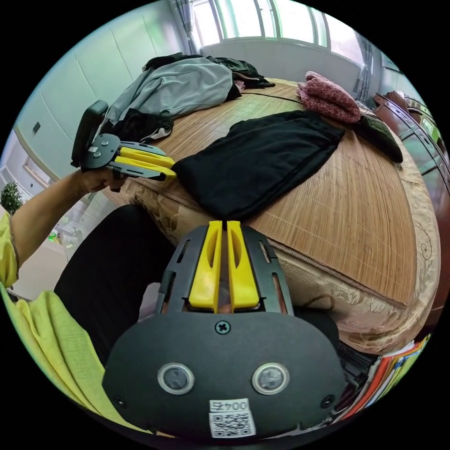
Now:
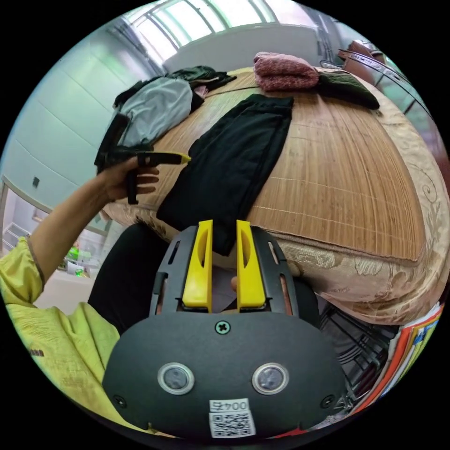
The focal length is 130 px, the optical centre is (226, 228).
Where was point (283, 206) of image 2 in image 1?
[330, 238]
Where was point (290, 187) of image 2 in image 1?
[336, 219]
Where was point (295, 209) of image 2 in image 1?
[339, 244]
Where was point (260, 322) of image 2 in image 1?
on the gripper
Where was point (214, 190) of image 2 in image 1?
[263, 197]
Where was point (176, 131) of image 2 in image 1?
[204, 114]
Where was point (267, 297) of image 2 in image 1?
on the gripper
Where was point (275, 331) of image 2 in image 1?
on the gripper
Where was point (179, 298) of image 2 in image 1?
on the gripper
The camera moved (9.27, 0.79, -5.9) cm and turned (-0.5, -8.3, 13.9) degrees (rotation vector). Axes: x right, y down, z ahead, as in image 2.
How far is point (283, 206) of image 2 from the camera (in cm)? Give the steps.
In image 1: (330, 238)
Lens distortion: too large to triangulate
Depth ≈ 20.2 cm
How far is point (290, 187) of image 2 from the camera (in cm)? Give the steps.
In image 1: (336, 219)
Lens distortion: too large to triangulate
Depth ≈ 20.8 cm
